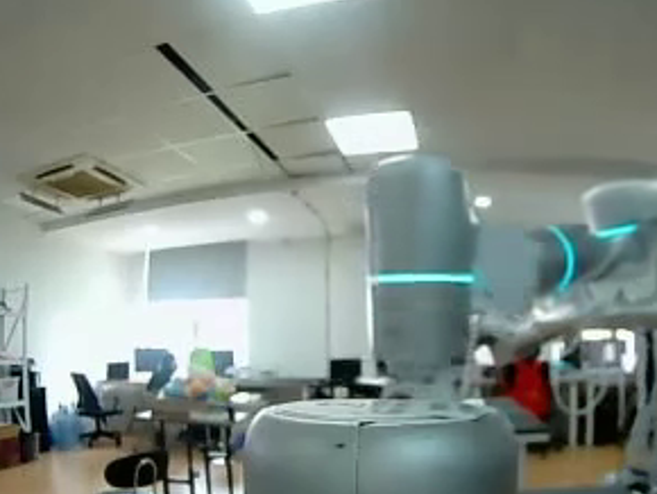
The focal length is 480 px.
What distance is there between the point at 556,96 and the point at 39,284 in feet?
17.290

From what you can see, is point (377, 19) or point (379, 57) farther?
point (379, 57)

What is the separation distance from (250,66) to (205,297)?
327.4 centimetres

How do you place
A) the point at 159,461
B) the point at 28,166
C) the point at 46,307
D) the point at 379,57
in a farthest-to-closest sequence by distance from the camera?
1. the point at 46,307
2. the point at 28,166
3. the point at 379,57
4. the point at 159,461

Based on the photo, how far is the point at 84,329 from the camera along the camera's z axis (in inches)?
205.70

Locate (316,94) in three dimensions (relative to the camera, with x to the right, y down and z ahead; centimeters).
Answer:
(-9.8, -99.2, 300.0)

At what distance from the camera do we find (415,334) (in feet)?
1.333

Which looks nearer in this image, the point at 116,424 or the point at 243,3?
the point at 243,3

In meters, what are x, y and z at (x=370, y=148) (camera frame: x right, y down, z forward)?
(0.318, -0.790, 3.770)

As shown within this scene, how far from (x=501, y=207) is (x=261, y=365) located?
9.936 feet

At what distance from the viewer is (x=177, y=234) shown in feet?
17.981

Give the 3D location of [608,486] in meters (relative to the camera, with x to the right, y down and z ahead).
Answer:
(0.510, 0.426, 0.690)

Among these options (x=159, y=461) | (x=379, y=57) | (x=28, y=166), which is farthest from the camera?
(x=28, y=166)

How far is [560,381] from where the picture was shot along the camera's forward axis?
4.111 m

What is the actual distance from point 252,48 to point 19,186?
2.921 metres

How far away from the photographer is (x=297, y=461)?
2.76 inches

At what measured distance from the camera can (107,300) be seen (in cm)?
562.2

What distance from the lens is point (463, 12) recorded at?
2146 millimetres

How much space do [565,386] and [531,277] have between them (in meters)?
4.384

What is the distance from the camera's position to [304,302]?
5046 mm

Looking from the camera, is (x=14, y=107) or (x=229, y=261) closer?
(x=14, y=107)

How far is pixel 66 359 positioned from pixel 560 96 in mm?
5473

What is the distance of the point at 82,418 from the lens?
4.657 metres
